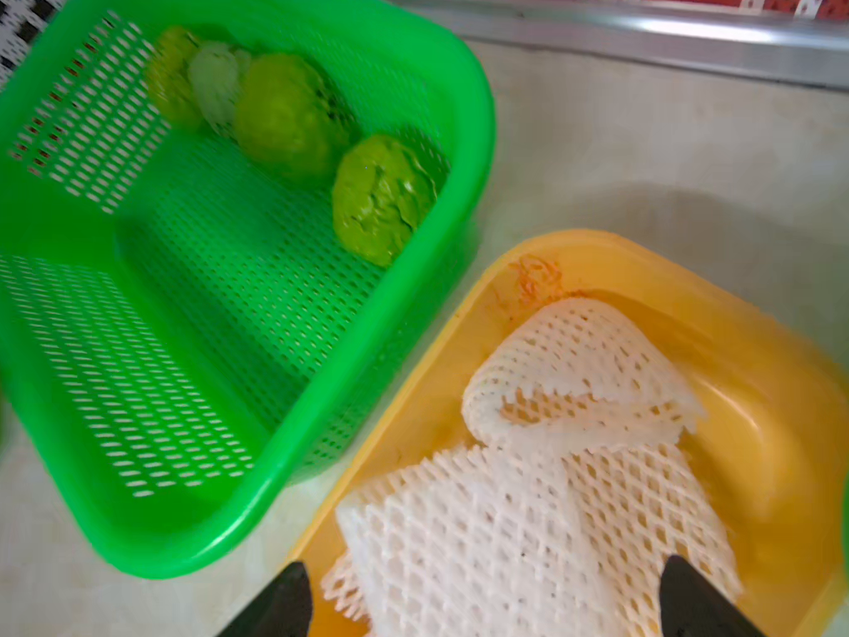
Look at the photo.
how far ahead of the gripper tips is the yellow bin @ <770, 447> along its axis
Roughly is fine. 9 cm in the pointing direction.
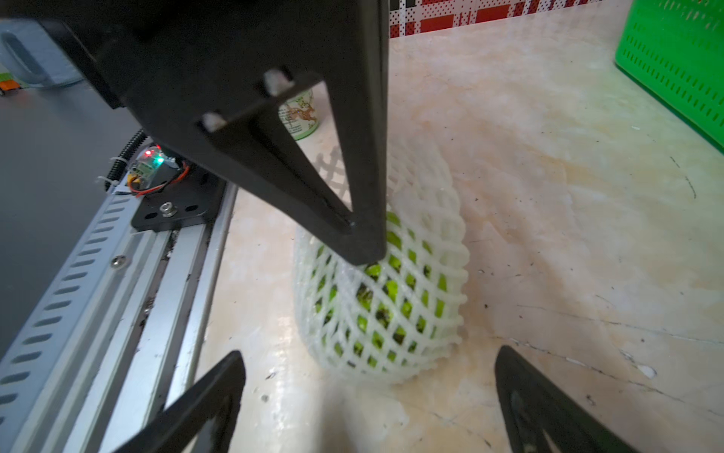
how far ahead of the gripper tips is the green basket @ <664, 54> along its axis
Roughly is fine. 23 cm in the pointing direction.
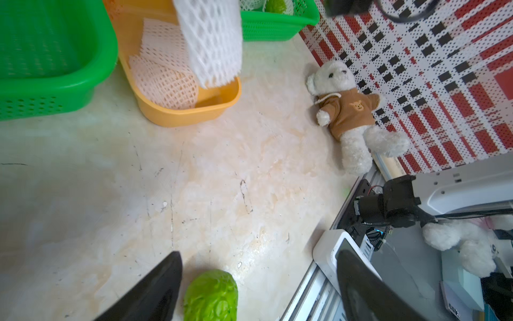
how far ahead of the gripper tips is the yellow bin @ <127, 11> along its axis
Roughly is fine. 33 cm in the pointing direction.
